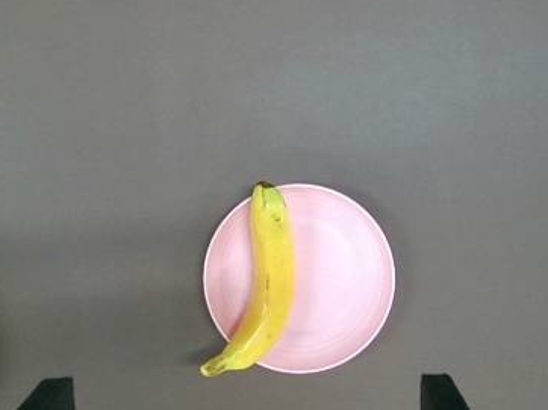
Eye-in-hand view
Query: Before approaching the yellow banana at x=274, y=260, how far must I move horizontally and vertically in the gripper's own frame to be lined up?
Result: right 0.3 centimetres, then down 7.7 centimetres
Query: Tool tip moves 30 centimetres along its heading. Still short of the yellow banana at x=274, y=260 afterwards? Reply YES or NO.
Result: YES
